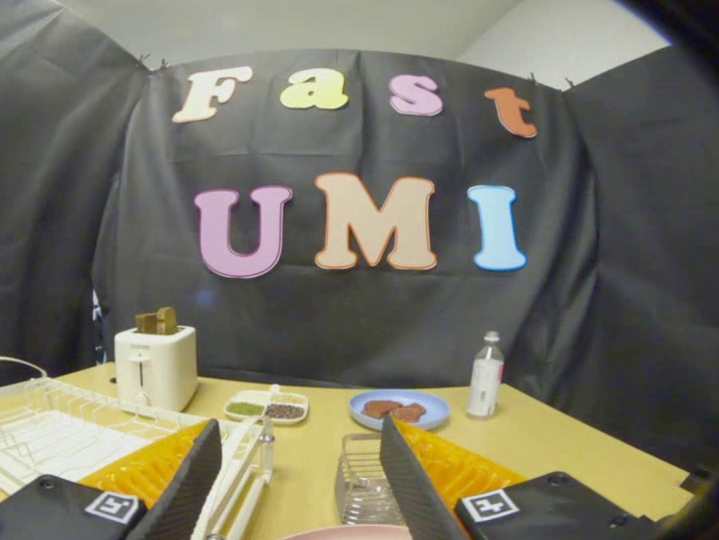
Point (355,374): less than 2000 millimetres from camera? yes
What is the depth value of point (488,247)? 100.8 centimetres
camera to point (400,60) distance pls 109.5 centimetres
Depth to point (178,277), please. 89.7 centimetres
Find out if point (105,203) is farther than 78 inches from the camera no
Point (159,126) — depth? 91.8 centimetres
